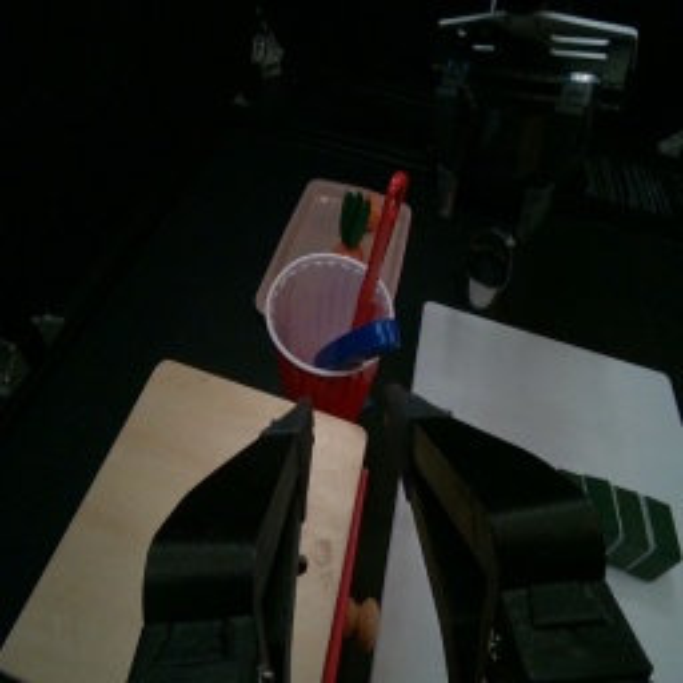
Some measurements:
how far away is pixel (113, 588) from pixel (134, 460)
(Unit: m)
0.056 metres
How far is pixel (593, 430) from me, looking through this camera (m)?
0.437 metres
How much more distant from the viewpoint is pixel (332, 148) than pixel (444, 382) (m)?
0.223 metres
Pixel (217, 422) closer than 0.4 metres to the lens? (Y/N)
Y
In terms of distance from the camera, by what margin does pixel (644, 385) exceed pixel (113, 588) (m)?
0.251 metres
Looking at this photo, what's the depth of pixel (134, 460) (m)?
0.253 metres
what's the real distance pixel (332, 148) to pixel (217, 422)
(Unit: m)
0.496 metres
